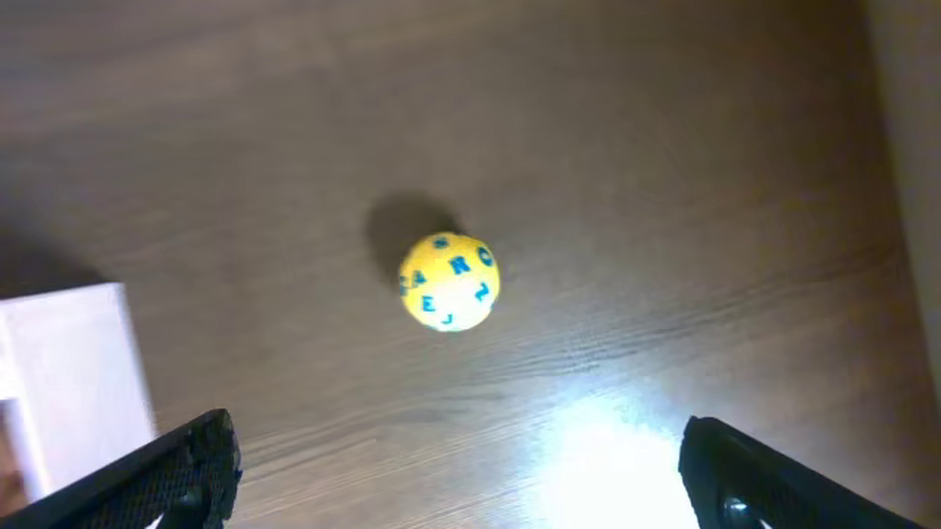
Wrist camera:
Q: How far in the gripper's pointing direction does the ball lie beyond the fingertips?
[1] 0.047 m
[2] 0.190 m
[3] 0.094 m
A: 2
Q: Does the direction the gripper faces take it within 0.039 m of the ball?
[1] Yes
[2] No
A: 2
